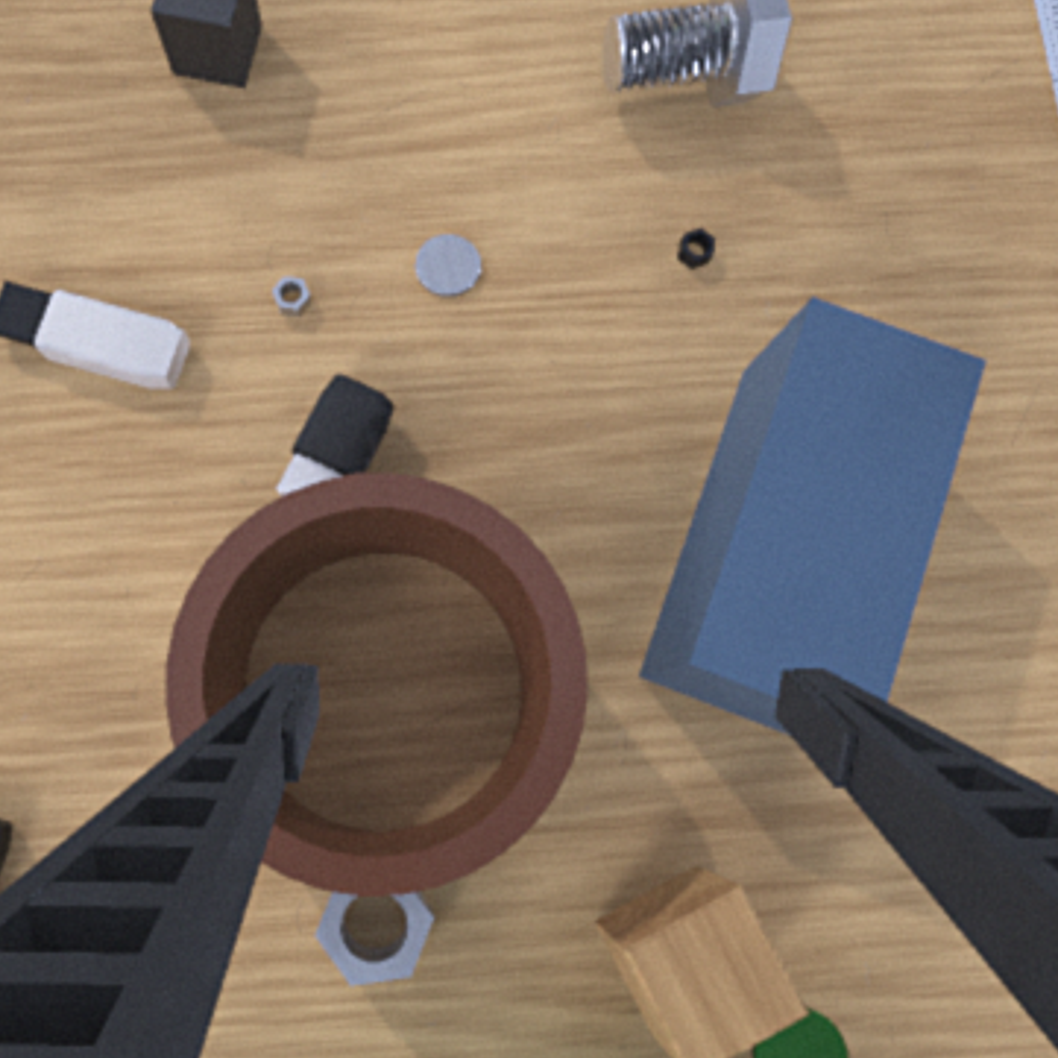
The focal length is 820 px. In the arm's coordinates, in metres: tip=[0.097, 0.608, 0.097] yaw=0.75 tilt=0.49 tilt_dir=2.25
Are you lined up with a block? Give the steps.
Block: at (701, 968)
Going straight down, the gripper lands at: (486, 709)
Offset right in the picture ≈ 0.046 m
Offset up in the picture ≈ -0.059 m
Picture right, in the arm's axes = (cos(yaw), sin(yaw)) = (cos(0.75), sin(0.75)) = (0.732, 0.682)
Picture up, in the arm's axes = (-sin(yaw), cos(yaw)) = (-0.682, 0.732)
Move = offset right · picture right + offset up · picture up = 0.046 · (0.732, 0.682) + (-0.059) · (-0.682, 0.732) = (0.074, -0.012) m
Target = tip + move = (0.097, 0.608) + (0.074, -0.012) = (0.171, 0.596) m
Distance to move = √(0.074² + (-0.012)²) = 0.075 m
Lined up (within 0.02 m)? 0.075 ≥ 0.02, so no
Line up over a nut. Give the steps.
Nut: at (367, 956)
Going straight down, the gripper lands at: (486, 709)
Offset right in the picture ≈ -0.030 m
Offset up in the picture ≈ -0.062 m
Picture right, in the arm's axes = (cos(yaw), sin(yaw)) = (cos(0.75), sin(0.75)) = (0.732, 0.682)
Picture up, in the arm's axes = (-sin(yaw), cos(yaw)) = (-0.682, 0.732)
Move = offset right · picture right + offset up · picture up = -0.030 · (0.732, 0.682) + (-0.062) · (-0.682, 0.732) = (0.020, -0.066) m
Target = tip + move = (0.097, 0.608) + (0.020, -0.066) = (0.117, 0.542) m
Distance to move = √(0.020² + (-0.066)²) = 0.069 m
Lined up to begin with (within 0.02 m)? 0.069 ≥ 0.02, so no
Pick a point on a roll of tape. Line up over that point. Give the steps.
Roll of tape: at (432, 537)
Going straight down, the gripper lands at: (486, 709)
Offset right in the picture ≈ -0.016 m
Offset up in the picture ≈ 0.041 m
Picture right, in the arm's axes = (cos(yaw), sin(yaw)) = (cos(0.75), sin(0.75)) = (0.732, 0.682)
Picture up, in the arm's axes = (-sin(yaw), cos(yaw)) = (-0.682, 0.732)
Move = offset right · picture right + offset up · picture up = -0.016 · (0.732, 0.682) + 0.041 · (-0.682, 0.732) = (-0.040, 0.019) m
Target = tip + move = (0.097, 0.608) + (-0.040, 0.019) = (0.057, 0.627) m
Distance to move = √((-0.040)² + 0.019²) = 0.044 m
Lined up to begin with (within 0.02 m)? 0.044 ≥ 0.02, so no
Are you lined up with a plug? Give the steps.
Plug: at (338, 435)
Going straight down, the gripper lands at: (486, 709)
Offset right in the picture ≈ -0.041 m
Offset up in the picture ≈ 0.073 m
Picture right, in the arm's axes = (cos(yaw), sin(yaw)) = (cos(0.75), sin(0.75)) = (0.732, 0.682)
Picture up, in the arm's axes = (-sin(yaw), cos(yaw)) = (-0.682, 0.732)
Move = offset right · picture right + offset up · picture up = -0.041 · (0.732, 0.682) + 0.073 · (-0.682, 0.732) = (-0.080, 0.025) m
Target = tip + move = (0.097, 0.608) + (-0.080, 0.025) = (0.017, 0.633) m
Distance to move = √((-0.080)² + 0.025²) = 0.084 m
Lined up (within 0.02 m)? 0.084 ≥ 0.02, so no
